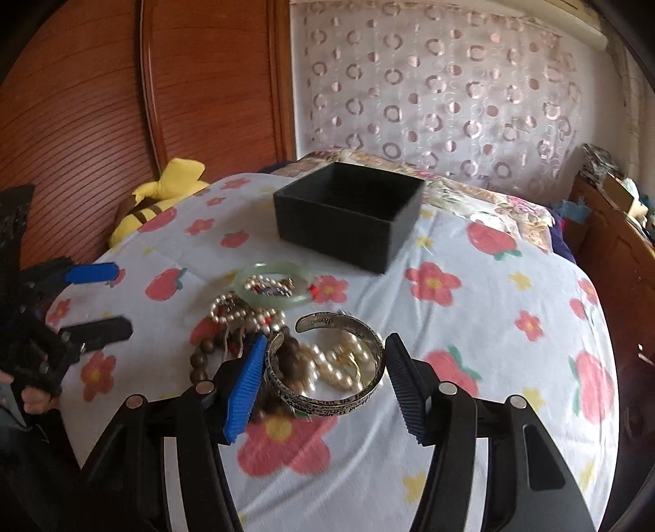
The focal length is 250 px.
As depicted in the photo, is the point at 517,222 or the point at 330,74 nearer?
the point at 517,222

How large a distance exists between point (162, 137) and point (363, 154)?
1067mm

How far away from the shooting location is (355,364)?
16.0 cm

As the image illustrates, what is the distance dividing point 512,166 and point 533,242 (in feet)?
3.75

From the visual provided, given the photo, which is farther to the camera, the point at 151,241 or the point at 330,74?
the point at 330,74

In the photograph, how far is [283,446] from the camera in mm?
125

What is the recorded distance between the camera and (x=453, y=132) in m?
1.52

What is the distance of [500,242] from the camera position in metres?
0.27

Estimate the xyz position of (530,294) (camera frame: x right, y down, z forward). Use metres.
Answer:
(0.219, 0.020, 0.204)

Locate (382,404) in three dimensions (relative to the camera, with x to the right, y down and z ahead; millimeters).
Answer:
(36, 82, 144)

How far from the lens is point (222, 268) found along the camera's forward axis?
0.25 m

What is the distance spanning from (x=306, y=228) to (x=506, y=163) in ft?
6.58

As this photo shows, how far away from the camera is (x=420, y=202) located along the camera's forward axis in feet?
0.89

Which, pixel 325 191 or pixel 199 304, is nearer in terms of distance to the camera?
pixel 199 304

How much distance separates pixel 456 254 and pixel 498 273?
0.06m

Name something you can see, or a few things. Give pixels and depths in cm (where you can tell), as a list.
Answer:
- open black box (348, 213): 20.8 cm
- wooden headboard (82, 102)
- green jade bangle (272, 284)
- silver cuff bracelet (327, 368)

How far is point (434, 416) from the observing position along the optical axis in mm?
65

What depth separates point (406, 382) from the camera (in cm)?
8.4
